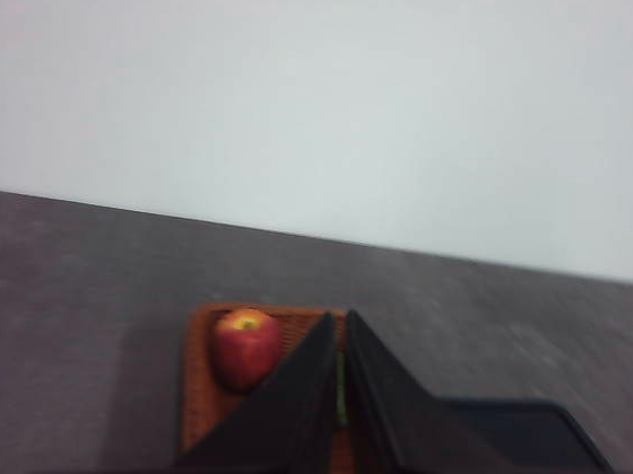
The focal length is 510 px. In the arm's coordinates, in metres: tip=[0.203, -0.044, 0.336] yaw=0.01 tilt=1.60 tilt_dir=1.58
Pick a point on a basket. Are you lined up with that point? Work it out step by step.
Basket: at (198, 383)
Where the gripper would land if lowered straight down: below the image
Offset right in the image: about -0.060 m
Offset up in the image: about 0.258 m
Image right, in the arm's axes = (cos(yaw), sin(yaw)) = (cos(0.01), sin(0.01)) = (1.000, 0.010)
Image up, in the arm's axes = (-sin(yaw), cos(yaw)) = (-0.010, 1.000)
Move = offset right * image right + offset up * image up = -0.060 * (1.000, 0.010) + 0.258 * (-0.010, 1.000) = (-0.063, 0.257) m
New position = tip + move = (0.203, -0.044) + (-0.063, 0.257) = (0.140, 0.213) m
Length of the move = sqrt((-0.063)^2 + 0.257^2) = 0.265 m
Lined up (within 0.02 m)? 0.265 >= 0.02, so no
